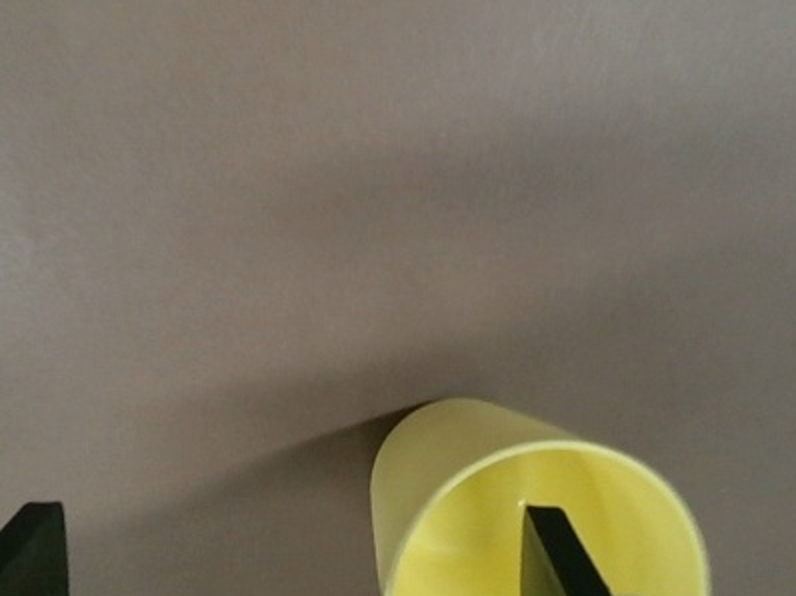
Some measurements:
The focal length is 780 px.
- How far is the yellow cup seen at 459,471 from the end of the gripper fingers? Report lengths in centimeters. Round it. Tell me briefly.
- Distance from the claw tips to the yellow cup seen at 459,471 is estimated at 4cm.
